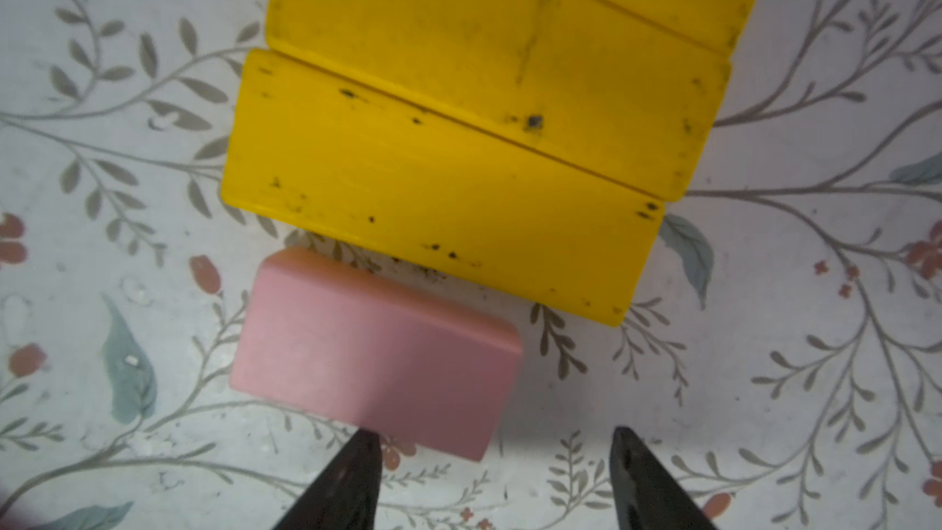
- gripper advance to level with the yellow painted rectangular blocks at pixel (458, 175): 1.2 centimeters
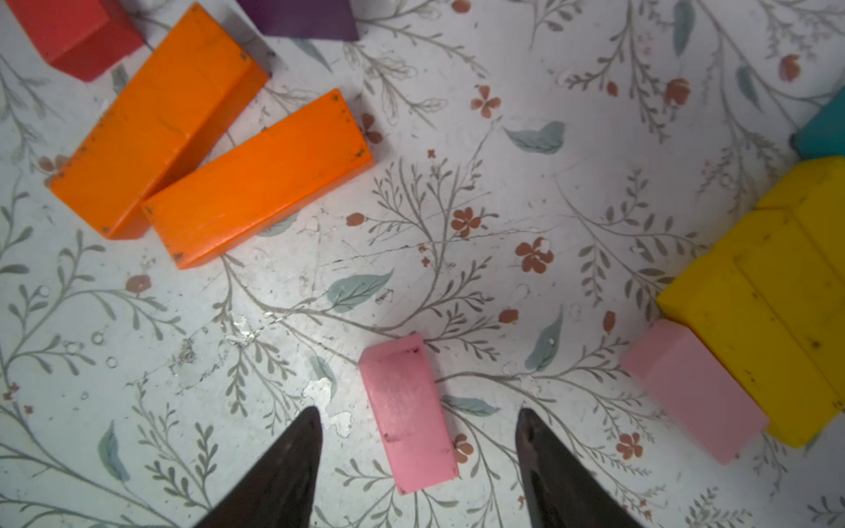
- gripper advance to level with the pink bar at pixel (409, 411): 2.4 centimeters
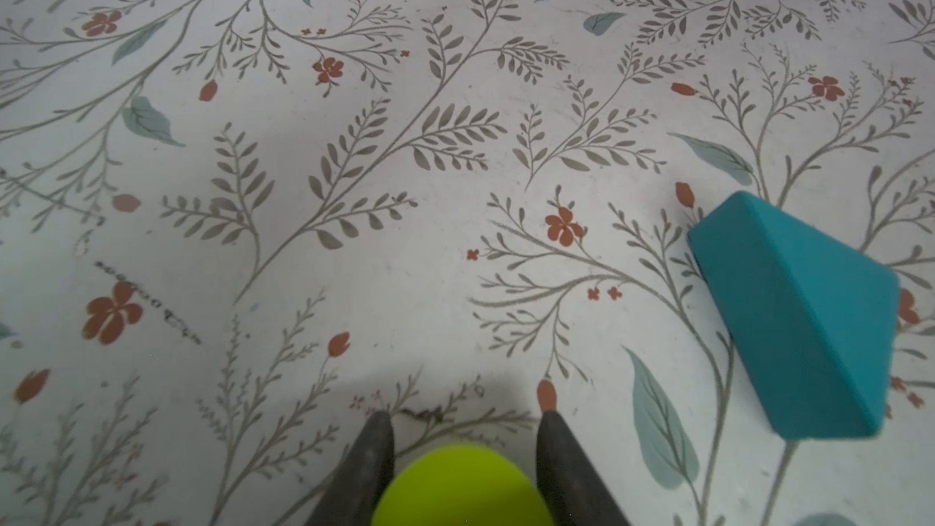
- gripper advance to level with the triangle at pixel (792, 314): 0.9 centimeters
